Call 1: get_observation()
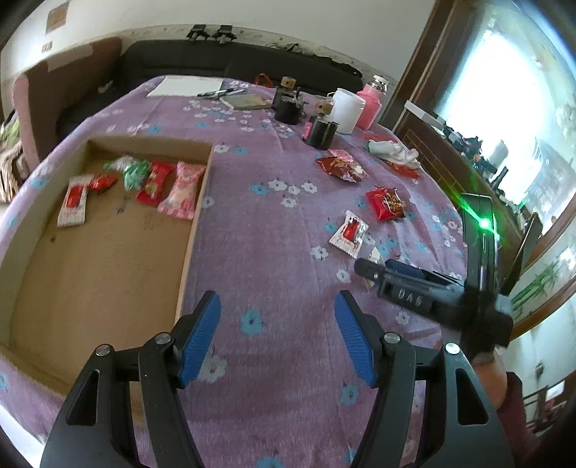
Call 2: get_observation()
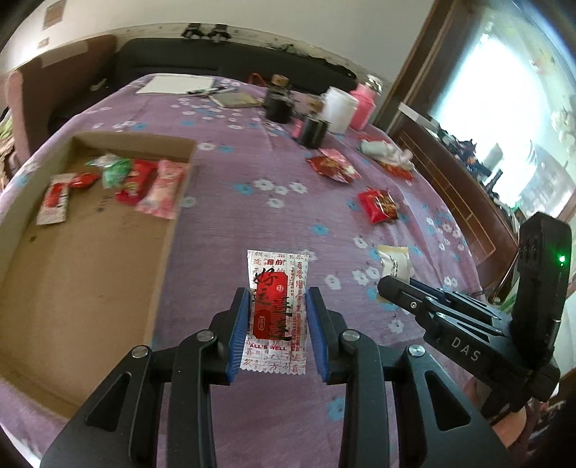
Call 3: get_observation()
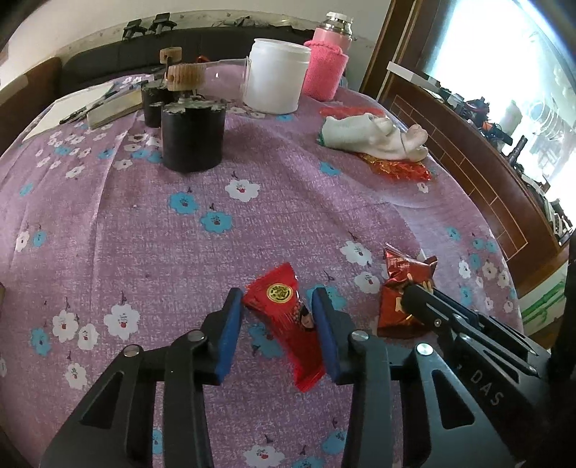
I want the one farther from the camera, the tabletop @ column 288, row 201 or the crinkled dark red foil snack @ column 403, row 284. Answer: tabletop
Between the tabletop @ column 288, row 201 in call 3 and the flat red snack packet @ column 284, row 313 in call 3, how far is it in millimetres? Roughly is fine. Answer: 95
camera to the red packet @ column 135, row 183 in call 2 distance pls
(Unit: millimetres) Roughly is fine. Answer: 193
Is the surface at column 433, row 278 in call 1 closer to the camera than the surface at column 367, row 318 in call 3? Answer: no
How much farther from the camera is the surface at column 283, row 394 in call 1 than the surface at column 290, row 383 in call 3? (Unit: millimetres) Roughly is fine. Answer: 40
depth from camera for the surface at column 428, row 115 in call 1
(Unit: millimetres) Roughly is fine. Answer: 969
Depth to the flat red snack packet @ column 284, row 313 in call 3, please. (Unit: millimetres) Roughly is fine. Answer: 109
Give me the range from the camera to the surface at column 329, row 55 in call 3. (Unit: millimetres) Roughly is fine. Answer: 272
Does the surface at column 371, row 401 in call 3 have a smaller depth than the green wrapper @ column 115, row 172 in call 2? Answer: yes
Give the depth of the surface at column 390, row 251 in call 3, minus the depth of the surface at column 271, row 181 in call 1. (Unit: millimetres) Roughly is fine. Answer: -150
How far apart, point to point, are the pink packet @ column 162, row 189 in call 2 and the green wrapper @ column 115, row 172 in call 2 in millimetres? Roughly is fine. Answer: 65
